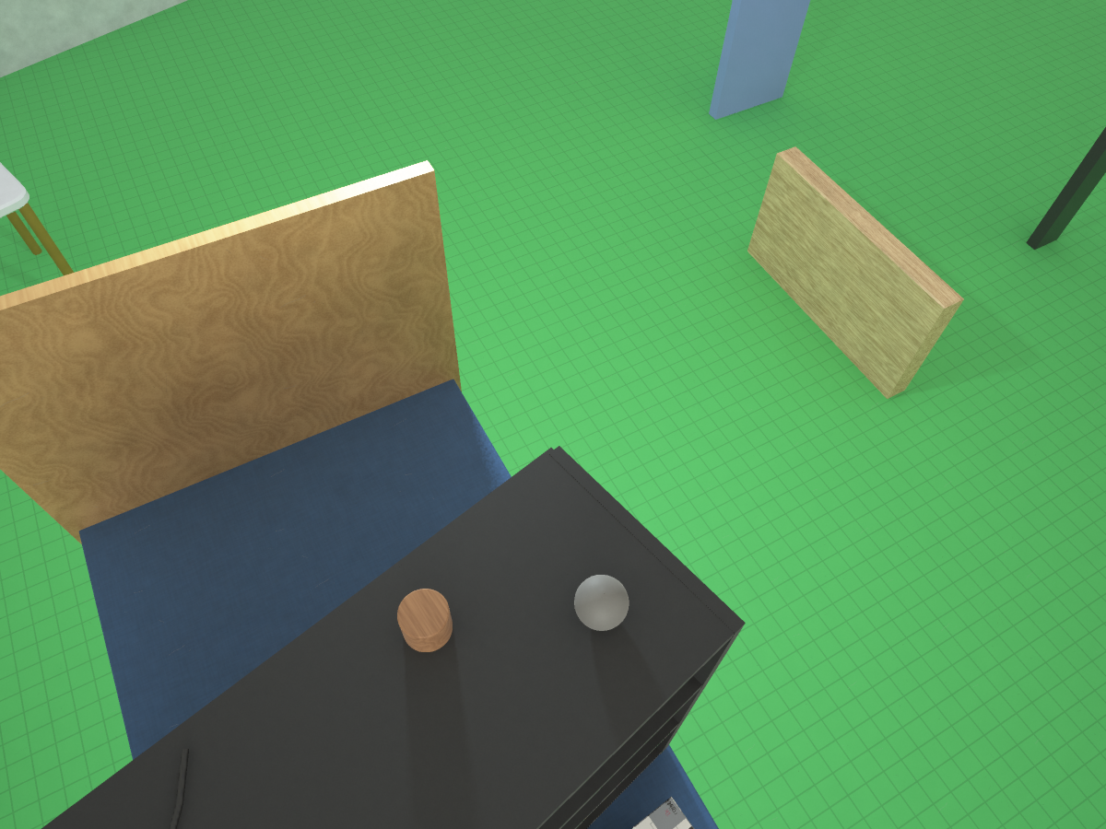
How far into the scene is the cylinder near <425, 620>, counting from the camera? -> Estimated at 0.561 m.
From the camera's point of view, is the ball near <601, 602> more than 1 m away? Reply YES or NO. -> NO
Distance from camera to the spot at pixel <462, 23> minus distance to the spot at pixel <656, 752>: what is it? -> About 2.410 m.
What depth does the camera see the spot at pixel <677, 728> at? -> Approximately 0.848 m.
For this image, determine the depth of the spot at pixel <516, 463>. -> Roughly 2.140 m.
How far does the camera sit from the spot at pixel <320, 235>? -> That's 0.913 m.
